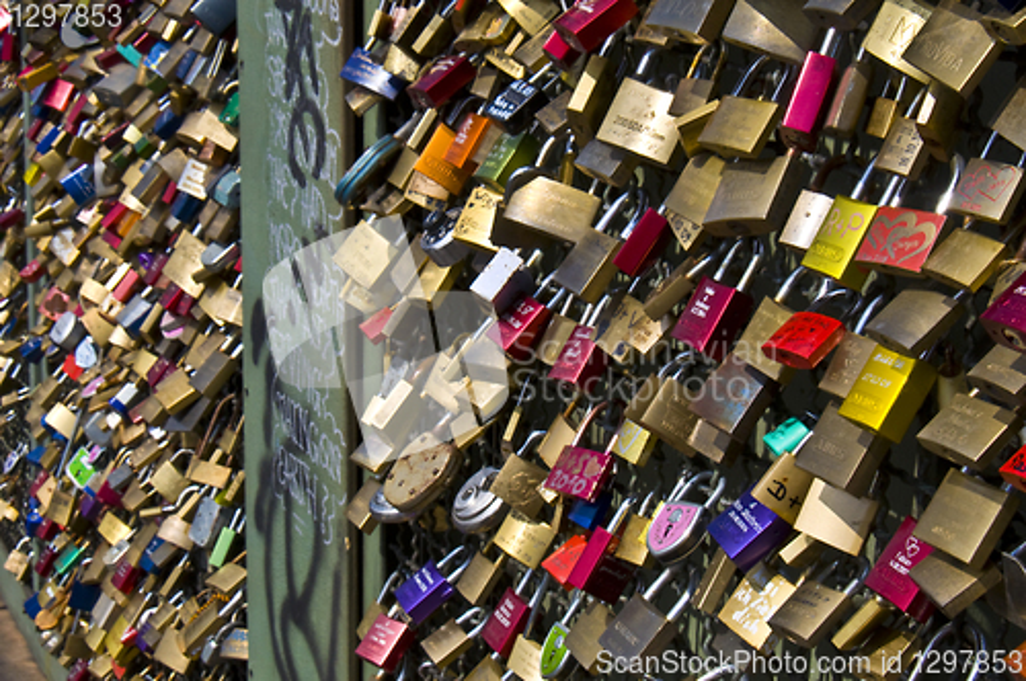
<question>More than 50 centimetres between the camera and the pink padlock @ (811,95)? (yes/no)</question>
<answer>yes</answer>
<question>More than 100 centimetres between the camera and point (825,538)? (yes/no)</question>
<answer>no</answer>
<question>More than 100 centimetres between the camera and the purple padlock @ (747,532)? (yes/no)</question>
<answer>no</answer>
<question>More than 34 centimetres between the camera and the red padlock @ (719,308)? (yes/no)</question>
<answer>yes</answer>
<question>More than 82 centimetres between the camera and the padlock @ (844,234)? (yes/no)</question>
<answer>no</answer>
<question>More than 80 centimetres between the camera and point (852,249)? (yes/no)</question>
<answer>no</answer>
